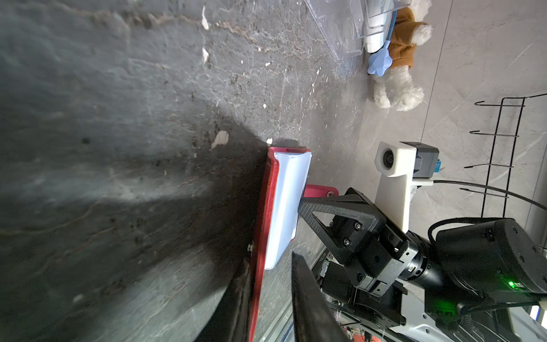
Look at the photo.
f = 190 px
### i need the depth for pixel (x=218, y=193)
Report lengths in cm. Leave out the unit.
11.2

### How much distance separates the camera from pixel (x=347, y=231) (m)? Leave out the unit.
0.211

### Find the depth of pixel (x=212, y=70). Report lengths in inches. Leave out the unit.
3.7

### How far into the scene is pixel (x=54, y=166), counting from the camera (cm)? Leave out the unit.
5.4

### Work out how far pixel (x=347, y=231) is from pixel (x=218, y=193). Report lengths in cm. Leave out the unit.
16.1

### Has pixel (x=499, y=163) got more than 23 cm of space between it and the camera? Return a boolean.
True

